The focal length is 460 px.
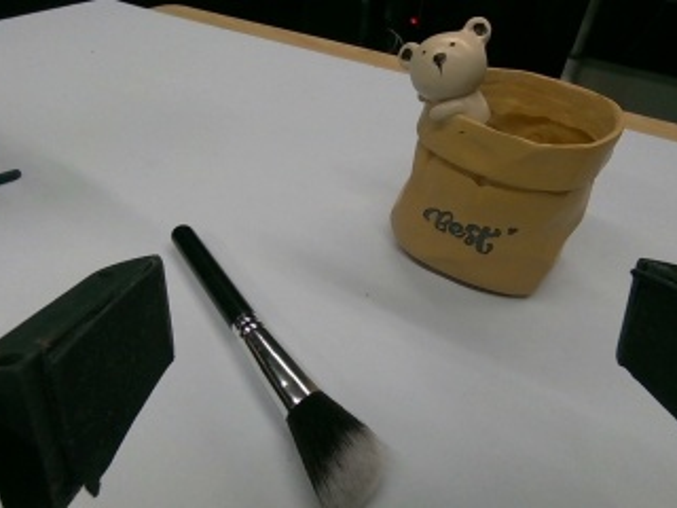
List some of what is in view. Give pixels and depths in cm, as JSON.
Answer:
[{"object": "tan sack-shaped pot", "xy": [502, 200], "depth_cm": 17.3}, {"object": "makeup brush", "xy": [269, 358], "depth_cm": 16.8}]

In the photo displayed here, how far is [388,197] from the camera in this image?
0.27 m

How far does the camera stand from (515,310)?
7.88 inches

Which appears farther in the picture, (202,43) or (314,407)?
(202,43)

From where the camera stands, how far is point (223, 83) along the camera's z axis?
0.39 meters

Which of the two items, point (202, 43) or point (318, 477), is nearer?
point (318, 477)

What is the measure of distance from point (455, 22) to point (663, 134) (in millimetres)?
1623

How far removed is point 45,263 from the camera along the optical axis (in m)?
0.22

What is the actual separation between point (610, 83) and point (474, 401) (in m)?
1.65

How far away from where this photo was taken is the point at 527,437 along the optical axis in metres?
0.16

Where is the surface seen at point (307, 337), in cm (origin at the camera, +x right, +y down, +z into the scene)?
(-1.2, 3.4, 18.8)

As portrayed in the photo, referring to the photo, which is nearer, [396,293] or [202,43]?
[396,293]

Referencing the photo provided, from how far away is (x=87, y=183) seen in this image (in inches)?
10.78

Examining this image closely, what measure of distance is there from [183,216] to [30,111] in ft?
0.63

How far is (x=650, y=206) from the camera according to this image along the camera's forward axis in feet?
0.87

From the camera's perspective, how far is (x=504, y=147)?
0.530ft

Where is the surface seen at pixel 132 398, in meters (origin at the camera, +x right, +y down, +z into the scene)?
(-0.033, 0.023, 0.075)
